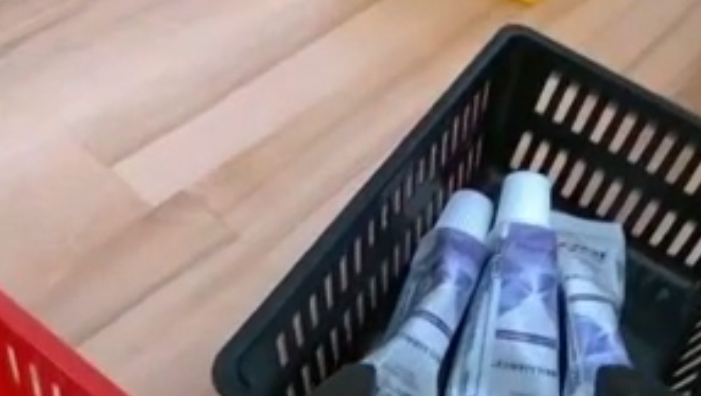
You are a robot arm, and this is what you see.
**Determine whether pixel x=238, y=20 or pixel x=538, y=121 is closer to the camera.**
pixel x=538, y=121

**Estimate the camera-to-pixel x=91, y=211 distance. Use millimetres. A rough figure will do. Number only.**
256

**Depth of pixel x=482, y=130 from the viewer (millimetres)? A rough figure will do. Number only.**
267

